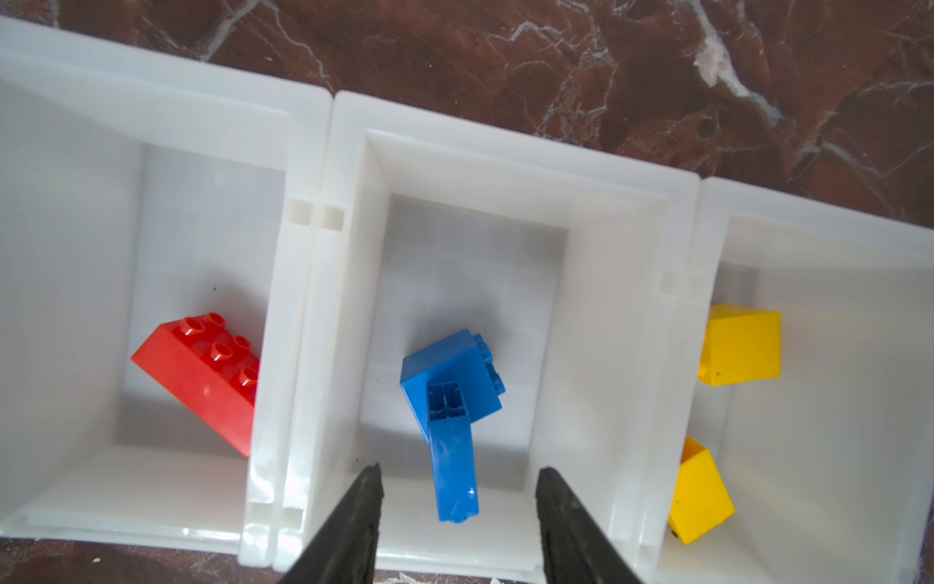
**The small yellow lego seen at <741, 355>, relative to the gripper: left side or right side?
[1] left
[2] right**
[2]

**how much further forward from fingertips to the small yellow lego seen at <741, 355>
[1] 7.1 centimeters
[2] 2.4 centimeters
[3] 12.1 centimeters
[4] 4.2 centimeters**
[1]

